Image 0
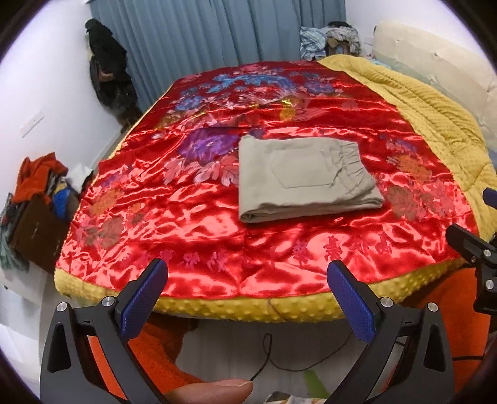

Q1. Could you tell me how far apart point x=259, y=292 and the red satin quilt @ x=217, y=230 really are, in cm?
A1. 13.3 centimeters.

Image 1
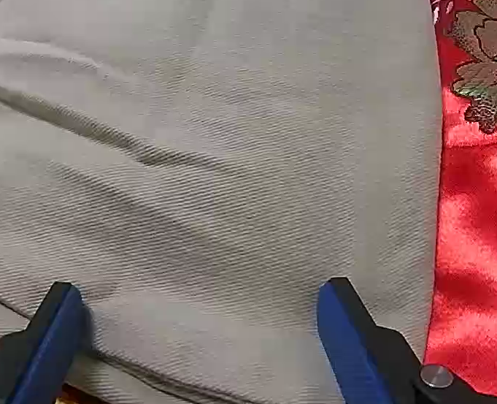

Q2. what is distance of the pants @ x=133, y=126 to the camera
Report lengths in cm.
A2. 12.8 centimeters.

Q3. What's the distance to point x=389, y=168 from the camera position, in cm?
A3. 11.7 centimeters.

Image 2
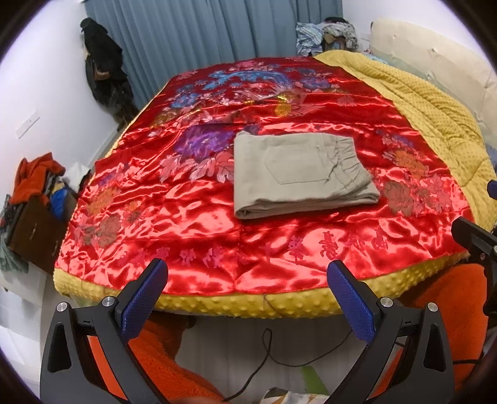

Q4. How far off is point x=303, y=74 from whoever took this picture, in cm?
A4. 81.9 centimeters.

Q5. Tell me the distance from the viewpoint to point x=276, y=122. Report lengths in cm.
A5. 51.3 centimeters.

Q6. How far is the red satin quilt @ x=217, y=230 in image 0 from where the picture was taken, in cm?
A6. 33.2 centimeters.

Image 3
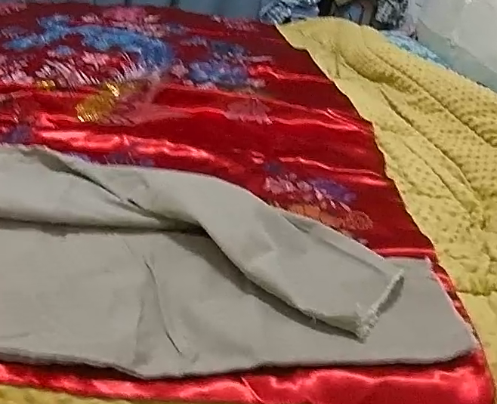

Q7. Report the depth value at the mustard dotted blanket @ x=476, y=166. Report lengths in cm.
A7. 88.9 centimeters.

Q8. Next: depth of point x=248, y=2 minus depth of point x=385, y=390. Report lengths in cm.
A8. 267.5 centimeters.

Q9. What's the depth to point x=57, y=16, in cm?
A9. 159.6 centimeters.

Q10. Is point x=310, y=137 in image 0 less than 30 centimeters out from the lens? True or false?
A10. False.

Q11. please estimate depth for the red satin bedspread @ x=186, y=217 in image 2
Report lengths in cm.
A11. 35.2 centimeters.

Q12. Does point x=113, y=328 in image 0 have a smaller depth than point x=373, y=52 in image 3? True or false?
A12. True.

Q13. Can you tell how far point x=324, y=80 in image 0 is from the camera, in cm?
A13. 77.5 centimeters.

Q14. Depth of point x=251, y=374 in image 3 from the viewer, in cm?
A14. 36.3 centimeters.

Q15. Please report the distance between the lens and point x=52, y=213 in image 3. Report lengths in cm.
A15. 50.3 centimeters.

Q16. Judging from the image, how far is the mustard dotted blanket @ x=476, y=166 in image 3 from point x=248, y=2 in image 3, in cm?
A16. 257.8 centimeters.

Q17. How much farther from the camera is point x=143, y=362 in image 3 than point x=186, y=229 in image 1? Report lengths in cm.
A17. 24.5 centimeters.

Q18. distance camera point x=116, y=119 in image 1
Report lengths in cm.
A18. 13.0 centimeters.

